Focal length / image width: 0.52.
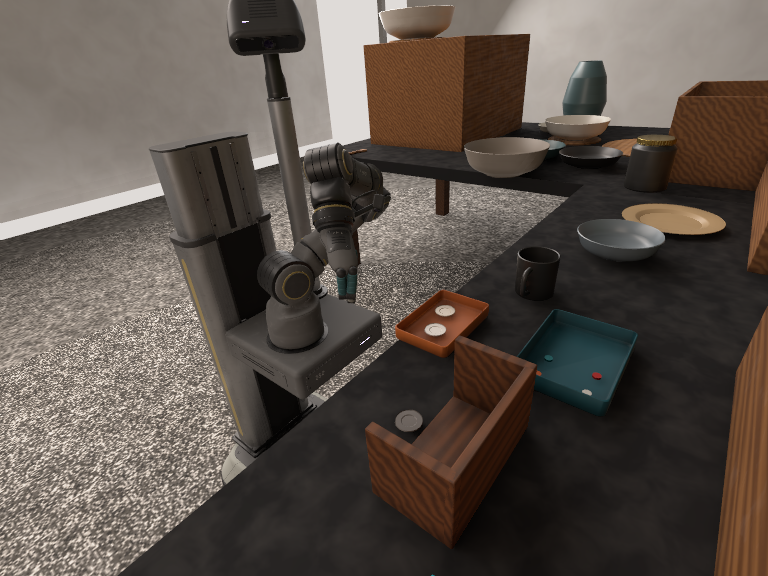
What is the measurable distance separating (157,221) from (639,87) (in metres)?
4.840

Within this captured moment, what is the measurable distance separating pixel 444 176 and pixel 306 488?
1714mm

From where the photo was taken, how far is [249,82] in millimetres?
5960

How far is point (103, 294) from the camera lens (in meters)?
2.741

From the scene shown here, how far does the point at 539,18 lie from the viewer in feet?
13.802

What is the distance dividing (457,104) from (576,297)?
1.595 m

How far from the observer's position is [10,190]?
4.257 m

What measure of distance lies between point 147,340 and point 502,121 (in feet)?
8.027

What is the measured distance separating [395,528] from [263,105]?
6764 mm

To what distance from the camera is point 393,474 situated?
0.477 metres

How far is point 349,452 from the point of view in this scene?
0.591 metres

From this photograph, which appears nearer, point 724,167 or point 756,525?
point 756,525

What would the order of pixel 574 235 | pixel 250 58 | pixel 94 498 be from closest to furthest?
pixel 574 235 < pixel 94 498 < pixel 250 58

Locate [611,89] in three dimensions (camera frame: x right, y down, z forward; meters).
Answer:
(2.267, -1.978, 4.078)

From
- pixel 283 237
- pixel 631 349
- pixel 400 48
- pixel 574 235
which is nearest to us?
pixel 631 349

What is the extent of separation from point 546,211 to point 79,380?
11.423 feet

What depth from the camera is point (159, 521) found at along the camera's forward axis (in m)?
1.336

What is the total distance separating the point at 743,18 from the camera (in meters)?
3.323

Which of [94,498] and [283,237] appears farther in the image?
[283,237]

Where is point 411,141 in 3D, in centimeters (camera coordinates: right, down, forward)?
(16.4, -87.2, 243.5)

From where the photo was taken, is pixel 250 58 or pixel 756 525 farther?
pixel 250 58

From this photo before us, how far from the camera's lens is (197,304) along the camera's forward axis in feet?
3.339

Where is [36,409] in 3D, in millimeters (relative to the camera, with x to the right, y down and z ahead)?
(-1550, 542, 1826)
